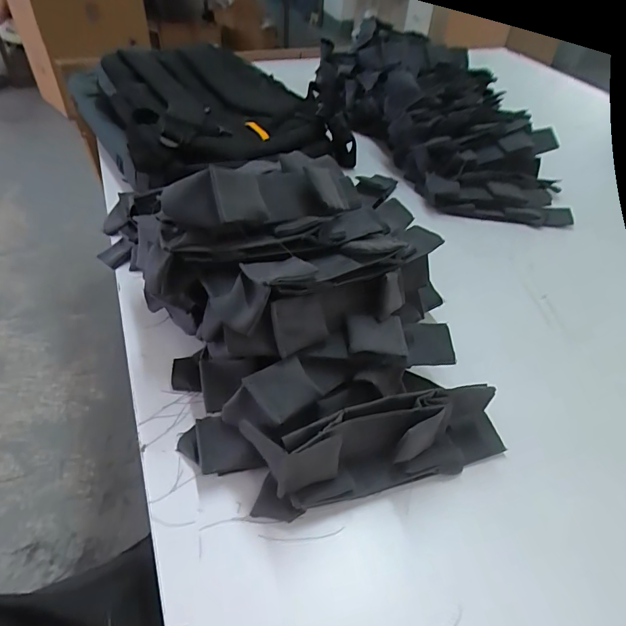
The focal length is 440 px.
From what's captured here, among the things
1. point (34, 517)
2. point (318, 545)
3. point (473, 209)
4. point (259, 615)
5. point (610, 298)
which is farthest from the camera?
point (34, 517)

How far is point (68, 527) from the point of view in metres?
1.046

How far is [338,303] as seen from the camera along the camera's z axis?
383mm

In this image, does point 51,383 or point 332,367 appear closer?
point 332,367

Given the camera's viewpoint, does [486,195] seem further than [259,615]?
Yes

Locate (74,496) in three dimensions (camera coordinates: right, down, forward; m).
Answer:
(-0.605, 0.467, 1.115)

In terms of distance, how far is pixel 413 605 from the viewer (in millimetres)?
303

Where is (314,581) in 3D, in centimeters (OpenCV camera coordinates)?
(0.1, 19.1, 31.2)

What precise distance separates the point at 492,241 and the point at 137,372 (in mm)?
500

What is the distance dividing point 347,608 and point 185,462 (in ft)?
0.547

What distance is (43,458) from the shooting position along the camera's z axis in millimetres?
1192

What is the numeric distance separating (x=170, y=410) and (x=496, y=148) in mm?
636

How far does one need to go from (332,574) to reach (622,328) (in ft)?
1.436

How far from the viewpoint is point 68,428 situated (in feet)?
4.161

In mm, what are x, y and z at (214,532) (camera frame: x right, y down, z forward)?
(-74, 165, 331)

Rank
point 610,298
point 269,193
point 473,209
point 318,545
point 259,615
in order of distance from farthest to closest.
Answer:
1. point 473,209
2. point 610,298
3. point 269,193
4. point 318,545
5. point 259,615

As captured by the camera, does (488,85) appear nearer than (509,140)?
No

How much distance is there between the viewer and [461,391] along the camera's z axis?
370mm

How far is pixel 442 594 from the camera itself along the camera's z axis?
0.309m

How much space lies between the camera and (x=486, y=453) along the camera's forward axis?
391 millimetres

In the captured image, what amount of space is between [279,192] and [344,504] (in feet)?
0.954

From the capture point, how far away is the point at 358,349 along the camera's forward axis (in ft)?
1.206

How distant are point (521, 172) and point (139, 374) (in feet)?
2.194
